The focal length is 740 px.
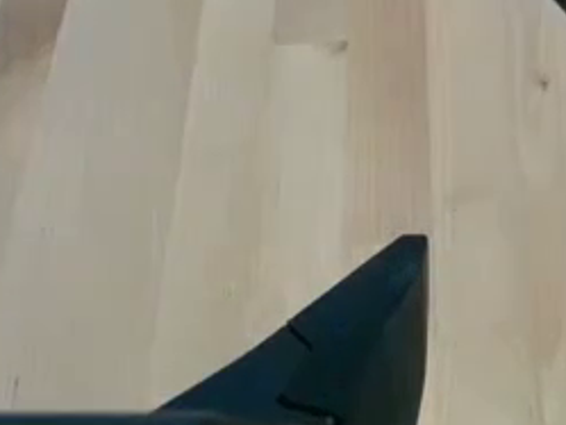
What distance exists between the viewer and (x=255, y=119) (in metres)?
0.43

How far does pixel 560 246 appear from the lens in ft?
1.14

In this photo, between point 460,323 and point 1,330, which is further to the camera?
point 1,330

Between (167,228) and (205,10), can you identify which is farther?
(205,10)

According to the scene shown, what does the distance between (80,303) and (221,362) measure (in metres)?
0.09

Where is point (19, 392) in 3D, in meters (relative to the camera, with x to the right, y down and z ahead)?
(-0.124, 0.086, 0.407)

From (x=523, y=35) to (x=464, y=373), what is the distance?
0.646 ft

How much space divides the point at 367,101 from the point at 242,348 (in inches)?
5.86

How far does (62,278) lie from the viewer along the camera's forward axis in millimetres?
426

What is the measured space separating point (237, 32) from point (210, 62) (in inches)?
0.99

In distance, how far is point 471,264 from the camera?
1.174 feet

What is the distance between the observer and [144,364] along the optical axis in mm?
391

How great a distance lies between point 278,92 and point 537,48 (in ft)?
0.50

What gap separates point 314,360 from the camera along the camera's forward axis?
0.07m

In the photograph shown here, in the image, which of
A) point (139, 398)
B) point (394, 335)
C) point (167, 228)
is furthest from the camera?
point (167, 228)

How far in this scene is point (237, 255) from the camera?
0.40m

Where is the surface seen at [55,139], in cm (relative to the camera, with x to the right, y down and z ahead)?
(-12.8, -4.4, 46.8)

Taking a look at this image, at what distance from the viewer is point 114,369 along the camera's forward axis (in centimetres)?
39.6

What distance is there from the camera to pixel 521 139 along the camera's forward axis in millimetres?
376

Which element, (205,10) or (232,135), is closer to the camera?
(232,135)

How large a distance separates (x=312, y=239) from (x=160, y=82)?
0.481ft

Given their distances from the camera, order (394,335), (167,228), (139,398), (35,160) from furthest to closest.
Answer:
(35,160) > (167,228) > (139,398) > (394,335)

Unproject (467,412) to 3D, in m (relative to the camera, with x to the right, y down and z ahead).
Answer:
(0.083, 0.091, 0.331)
